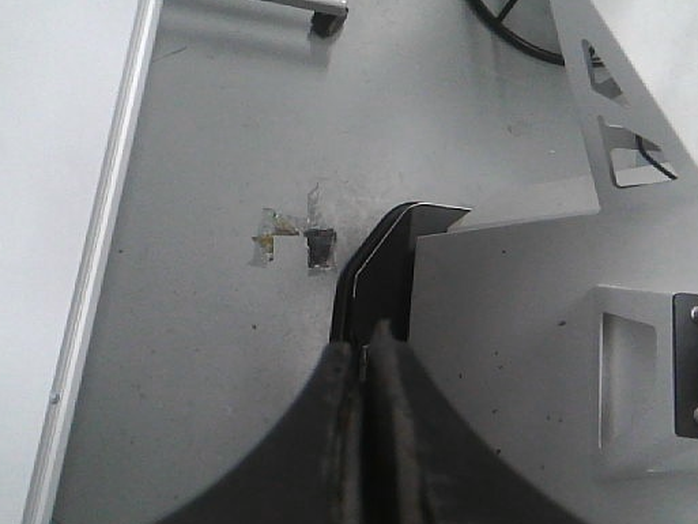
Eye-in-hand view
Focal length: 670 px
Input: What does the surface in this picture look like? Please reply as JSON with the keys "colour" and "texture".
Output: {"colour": "grey", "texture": "smooth with small dark specks"}
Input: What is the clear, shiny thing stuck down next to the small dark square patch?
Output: It looks like scraps of clear tape or film.
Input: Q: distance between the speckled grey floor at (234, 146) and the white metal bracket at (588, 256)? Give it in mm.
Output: 694 mm
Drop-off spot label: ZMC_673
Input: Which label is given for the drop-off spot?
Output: The drop-off spot's label is ZMC_673.
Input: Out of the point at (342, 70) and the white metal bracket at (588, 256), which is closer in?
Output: the white metal bracket at (588, 256)
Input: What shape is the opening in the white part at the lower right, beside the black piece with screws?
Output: It is a tall rectangle with rounded corners.
